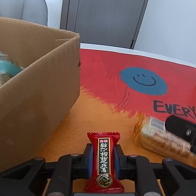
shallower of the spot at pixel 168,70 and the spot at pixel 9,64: The spot at pixel 9,64.
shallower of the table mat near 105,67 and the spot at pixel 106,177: The spot at pixel 106,177.
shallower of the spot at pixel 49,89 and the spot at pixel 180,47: The spot at pixel 49,89.
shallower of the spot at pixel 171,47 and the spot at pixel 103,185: The spot at pixel 103,185.
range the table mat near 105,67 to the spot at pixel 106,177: 23.4 cm.
